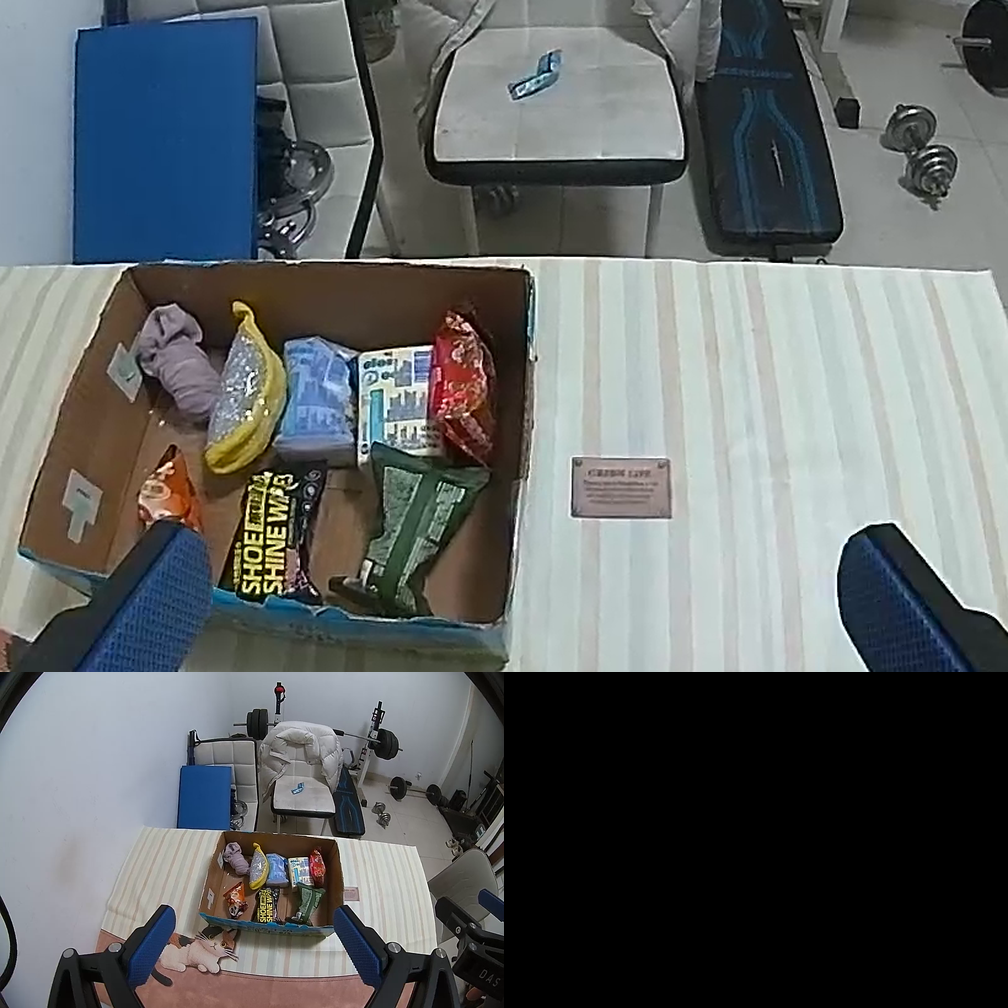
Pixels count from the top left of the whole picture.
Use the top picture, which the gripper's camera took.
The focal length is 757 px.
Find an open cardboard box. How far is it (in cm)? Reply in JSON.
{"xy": [72, 460], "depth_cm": 47.3}
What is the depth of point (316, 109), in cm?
116.7
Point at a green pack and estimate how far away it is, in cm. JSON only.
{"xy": [420, 514], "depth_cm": 46.3}
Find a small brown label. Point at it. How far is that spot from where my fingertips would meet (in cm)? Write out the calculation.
Where the fingertips would meet: pixel (527, 518), depth ≈ 12.9 cm
Small brown label: pixel (622, 487), depth ≈ 54.0 cm
Ahead = object depth − fingertip depth = 54.0 − 12.9 = 41.1 cm
Right of the fingertips ≈ 7.3 cm
Down from the fingertips ≈ 9.2 cm
Straight-line distance = √(ahead² + right² + down²) = √(41.1² + 7.3² + 9.2²) = 42.7 cm
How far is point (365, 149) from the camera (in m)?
1.203
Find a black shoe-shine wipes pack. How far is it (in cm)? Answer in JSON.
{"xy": [281, 533], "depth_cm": 49.3}
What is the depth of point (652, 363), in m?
0.601
